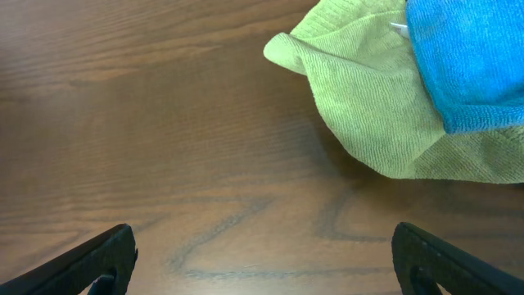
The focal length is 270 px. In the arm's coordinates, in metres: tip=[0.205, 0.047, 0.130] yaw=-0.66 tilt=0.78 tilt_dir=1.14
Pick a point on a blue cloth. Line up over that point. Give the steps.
Blue cloth: pixel (467, 32)
Where the gripper would land: (296, 239)
Offset right in the picture ≈ 0.136 m
Offset up in the picture ≈ 0.145 m
Picture right, in the arm's axes = (cos(yaw), sin(yaw)) = (cos(-0.66), sin(-0.66)) = (0.790, -0.613)
Picture up, in the arm's axes = (-sin(yaw), cos(yaw)) = (0.613, 0.790)
Move = offset right * picture right + offset up * picture up = 0.136 * (0.790, -0.613) + 0.145 * (0.613, 0.790) = (0.196, 0.031) m
Goal = tip + move = (0.205, 0.047) + (0.196, 0.031) = (0.401, 0.078) m
Distance to move = sqrt(0.196^2 + 0.031^2) = 0.198 m
Lined up to begin with (within 0.02 m)? 0.198 >= 0.02, so no
